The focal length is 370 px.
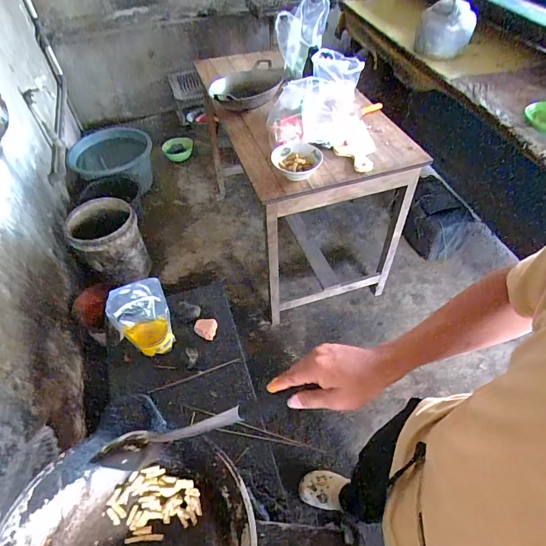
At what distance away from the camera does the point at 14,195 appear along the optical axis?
1.479 metres

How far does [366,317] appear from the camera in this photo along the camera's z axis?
1.809 meters

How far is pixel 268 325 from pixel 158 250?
78.1 centimetres

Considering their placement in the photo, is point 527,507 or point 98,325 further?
point 98,325

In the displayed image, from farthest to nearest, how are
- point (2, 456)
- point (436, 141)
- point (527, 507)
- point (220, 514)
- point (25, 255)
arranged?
point (436, 141) > point (25, 255) > point (2, 456) > point (220, 514) > point (527, 507)

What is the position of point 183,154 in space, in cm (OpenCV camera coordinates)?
(-65.3, -86.8, 273.1)

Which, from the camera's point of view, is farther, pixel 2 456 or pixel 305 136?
pixel 305 136

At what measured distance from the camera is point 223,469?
705 millimetres

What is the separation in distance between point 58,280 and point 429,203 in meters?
1.729

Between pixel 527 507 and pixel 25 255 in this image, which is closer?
pixel 527 507

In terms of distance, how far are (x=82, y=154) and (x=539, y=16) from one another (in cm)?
259.0

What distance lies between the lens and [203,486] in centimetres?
73.9

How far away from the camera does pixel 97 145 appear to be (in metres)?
2.315

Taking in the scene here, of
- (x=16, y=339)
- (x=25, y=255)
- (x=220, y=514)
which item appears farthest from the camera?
(x=25, y=255)

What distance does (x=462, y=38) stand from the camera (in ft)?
5.678

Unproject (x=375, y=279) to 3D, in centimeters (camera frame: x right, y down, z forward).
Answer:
(47.8, 2.9, 174.5)

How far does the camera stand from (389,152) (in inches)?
51.40

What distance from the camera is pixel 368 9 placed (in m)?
2.393

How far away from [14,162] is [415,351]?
5.717 feet

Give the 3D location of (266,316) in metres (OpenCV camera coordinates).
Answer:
(-0.033, 0.209, 1.791)

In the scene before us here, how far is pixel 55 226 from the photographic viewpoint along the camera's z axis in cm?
176.4

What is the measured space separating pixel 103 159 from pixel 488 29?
7.242 feet

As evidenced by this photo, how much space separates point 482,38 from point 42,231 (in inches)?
86.85
